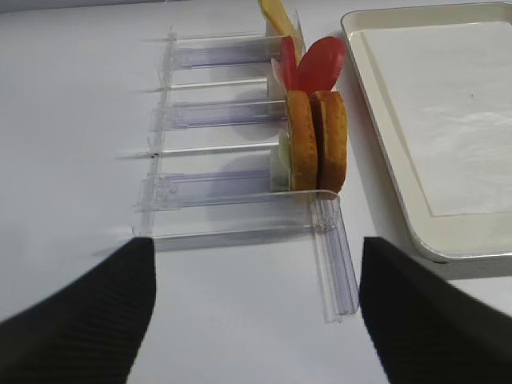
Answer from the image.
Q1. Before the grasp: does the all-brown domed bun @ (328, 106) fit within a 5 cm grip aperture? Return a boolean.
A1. true

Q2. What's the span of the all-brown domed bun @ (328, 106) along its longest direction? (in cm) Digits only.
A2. 8.2

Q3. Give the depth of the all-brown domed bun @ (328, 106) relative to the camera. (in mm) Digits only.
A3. 311

